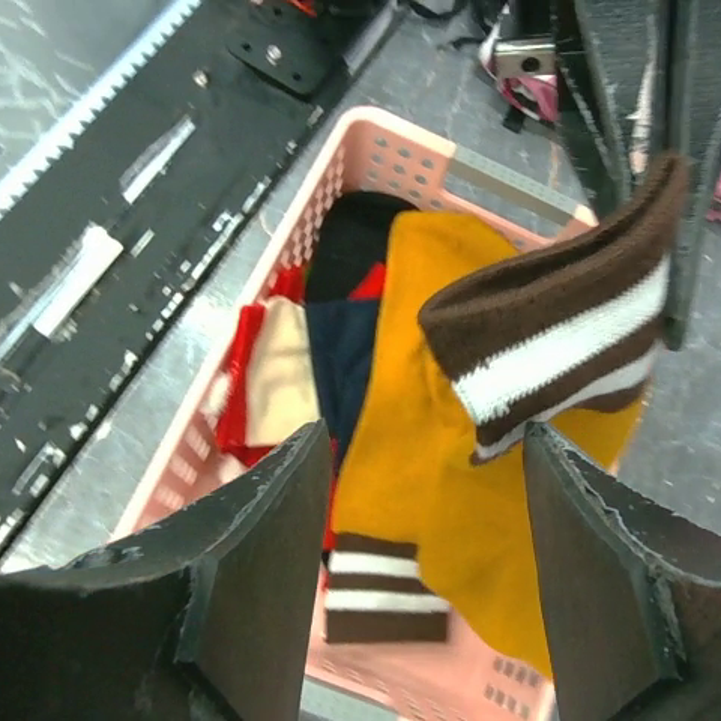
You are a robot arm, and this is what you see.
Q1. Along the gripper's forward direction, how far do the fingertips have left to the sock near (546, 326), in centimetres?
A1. 0.7

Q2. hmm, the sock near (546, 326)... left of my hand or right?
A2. right

